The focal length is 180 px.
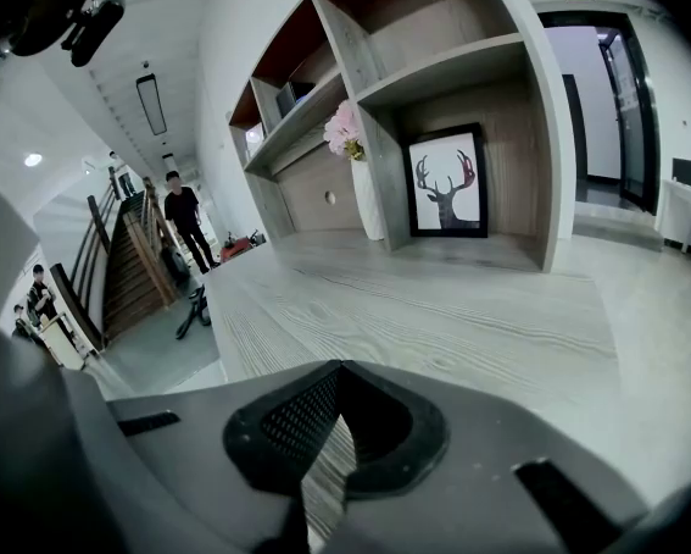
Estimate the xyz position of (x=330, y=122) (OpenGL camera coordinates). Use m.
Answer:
(-0.028, 0.314, -0.306)

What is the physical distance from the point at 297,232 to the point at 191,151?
3.954 metres

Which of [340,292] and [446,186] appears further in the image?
[446,186]

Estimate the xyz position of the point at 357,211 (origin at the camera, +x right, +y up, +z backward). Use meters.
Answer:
(0.037, 0.196, -0.531)

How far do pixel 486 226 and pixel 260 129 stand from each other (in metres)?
0.795

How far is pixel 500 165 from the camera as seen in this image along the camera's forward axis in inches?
9.06

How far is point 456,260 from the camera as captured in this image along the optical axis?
0.830 feet

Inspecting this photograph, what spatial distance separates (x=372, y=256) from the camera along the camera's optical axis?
13.66 inches

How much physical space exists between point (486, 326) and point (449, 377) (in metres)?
0.065

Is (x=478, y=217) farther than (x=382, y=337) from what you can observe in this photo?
Yes

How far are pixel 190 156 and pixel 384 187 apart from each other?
4.637 m

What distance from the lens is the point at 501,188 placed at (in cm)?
24.8

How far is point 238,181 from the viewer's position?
1.317 m

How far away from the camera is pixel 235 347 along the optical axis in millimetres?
214

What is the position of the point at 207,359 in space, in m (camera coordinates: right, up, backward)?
(-0.777, -0.474, -0.849)

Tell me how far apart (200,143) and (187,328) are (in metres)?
2.570

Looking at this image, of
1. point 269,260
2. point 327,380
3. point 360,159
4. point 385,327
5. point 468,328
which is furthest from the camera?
point 269,260

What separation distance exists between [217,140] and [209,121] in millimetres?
296

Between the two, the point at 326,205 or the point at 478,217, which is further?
the point at 326,205

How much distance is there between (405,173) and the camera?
33.7 centimetres

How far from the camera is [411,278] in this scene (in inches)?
9.72

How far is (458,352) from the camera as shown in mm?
134

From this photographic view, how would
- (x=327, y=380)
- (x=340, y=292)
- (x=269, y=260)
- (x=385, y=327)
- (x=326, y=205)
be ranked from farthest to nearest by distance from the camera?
(x=326, y=205) → (x=269, y=260) → (x=340, y=292) → (x=385, y=327) → (x=327, y=380)
